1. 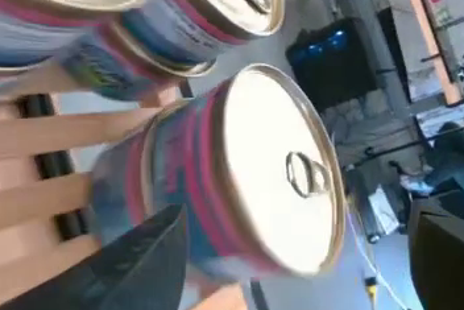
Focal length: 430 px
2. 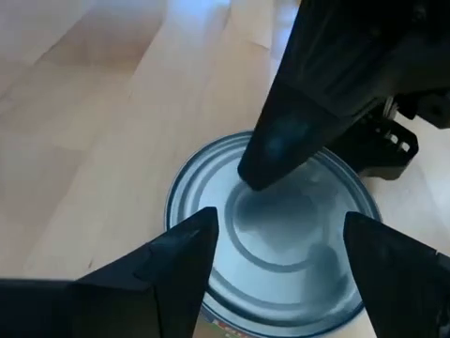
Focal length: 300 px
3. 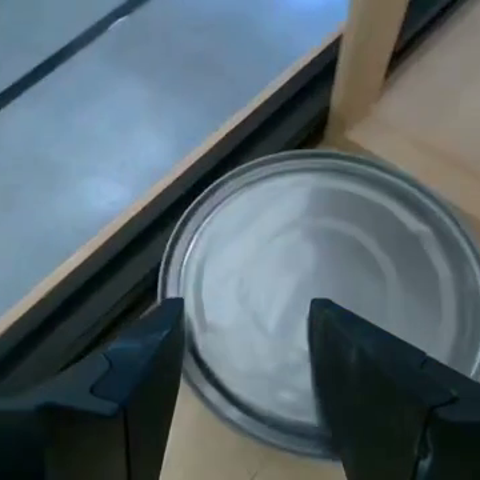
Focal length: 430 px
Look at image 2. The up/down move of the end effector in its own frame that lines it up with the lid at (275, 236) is 0.7 centimeters down.
